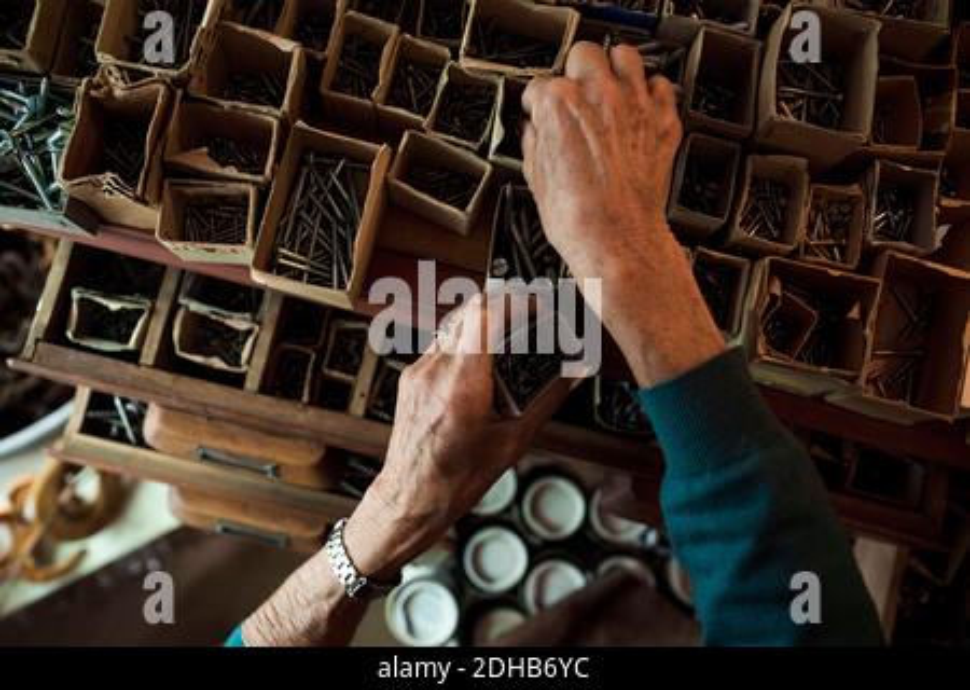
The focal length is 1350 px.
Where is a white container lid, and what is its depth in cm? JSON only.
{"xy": [423, 613], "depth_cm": 135.4}
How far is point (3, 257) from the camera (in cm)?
134.4
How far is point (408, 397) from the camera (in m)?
0.79
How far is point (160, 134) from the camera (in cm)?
79.6
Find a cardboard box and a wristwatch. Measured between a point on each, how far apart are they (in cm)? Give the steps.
Cardboard box: at (281, 203), depth ≈ 80.9 cm
Wristwatch: at (352, 572), depth ≈ 83.9 cm
Offset across the image ≈ 22.9 cm
Depth offset = 83.9 - 80.9 = 3.0 cm
Total distance = √(offset across the image² + depth offset²) = √(22.9² + 3.0²) = 23.1 cm
